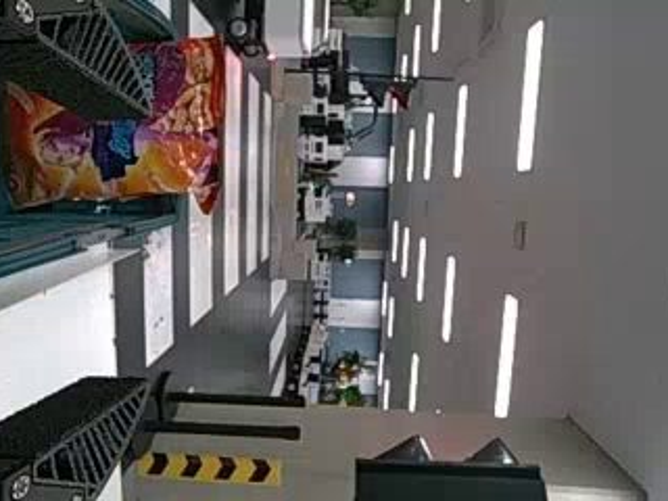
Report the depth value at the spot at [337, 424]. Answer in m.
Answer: 2.967 meters
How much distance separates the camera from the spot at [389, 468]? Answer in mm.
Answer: 1754 millimeters
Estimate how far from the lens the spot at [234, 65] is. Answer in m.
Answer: 4.194 meters
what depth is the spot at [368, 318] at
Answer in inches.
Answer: 534.0 inches
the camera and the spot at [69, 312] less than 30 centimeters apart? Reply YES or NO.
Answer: NO
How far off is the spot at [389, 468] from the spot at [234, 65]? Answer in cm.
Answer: 372.9 centimeters
